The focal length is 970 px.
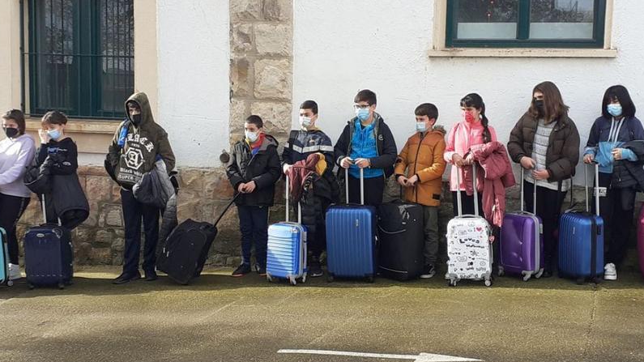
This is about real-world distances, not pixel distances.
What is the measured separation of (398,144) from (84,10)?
3855 mm

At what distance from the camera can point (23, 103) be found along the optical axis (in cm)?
1093

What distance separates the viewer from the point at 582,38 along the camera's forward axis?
9504 millimetres

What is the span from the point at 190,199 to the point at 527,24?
3969 millimetres

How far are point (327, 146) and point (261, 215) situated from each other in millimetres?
991

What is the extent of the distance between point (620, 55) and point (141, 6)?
4971mm

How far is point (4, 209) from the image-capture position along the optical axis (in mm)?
9797

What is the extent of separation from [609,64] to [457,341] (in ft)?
12.1

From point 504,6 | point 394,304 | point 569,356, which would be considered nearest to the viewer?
point 569,356

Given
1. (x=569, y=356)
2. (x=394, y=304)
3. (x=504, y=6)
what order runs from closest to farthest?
(x=569, y=356) < (x=394, y=304) < (x=504, y=6)

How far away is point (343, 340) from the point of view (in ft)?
23.1

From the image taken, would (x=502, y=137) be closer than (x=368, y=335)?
No

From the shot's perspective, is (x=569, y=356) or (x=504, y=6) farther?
(x=504, y=6)

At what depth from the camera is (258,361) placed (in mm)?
6616

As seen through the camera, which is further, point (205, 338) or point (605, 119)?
point (605, 119)

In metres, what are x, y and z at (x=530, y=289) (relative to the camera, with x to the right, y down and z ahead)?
(1.86, 0.97, 8.57)

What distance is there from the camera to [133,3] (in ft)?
34.7

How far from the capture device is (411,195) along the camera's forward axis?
931cm

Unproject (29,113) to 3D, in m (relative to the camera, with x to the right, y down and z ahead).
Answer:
(-3.30, -0.76, 10.97)

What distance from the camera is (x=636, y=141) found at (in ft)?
28.7

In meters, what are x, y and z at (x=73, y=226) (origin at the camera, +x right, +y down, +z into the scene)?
(-2.53, 0.46, 9.89)

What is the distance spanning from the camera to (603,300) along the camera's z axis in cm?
806

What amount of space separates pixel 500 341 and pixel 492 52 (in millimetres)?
3580
